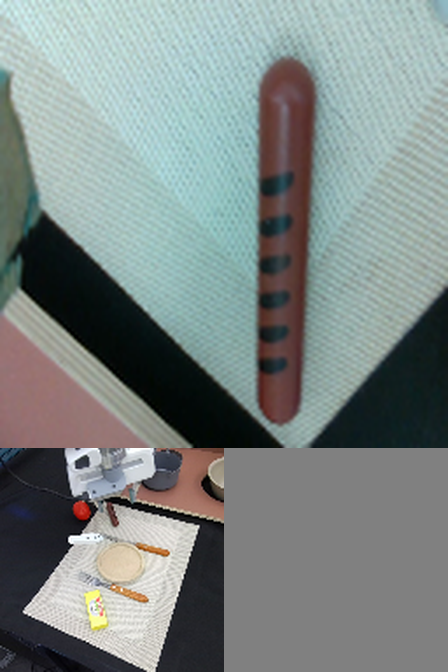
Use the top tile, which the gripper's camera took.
1. Jaw opening for the stick located at 285,246 in centimetres?
1.6 cm
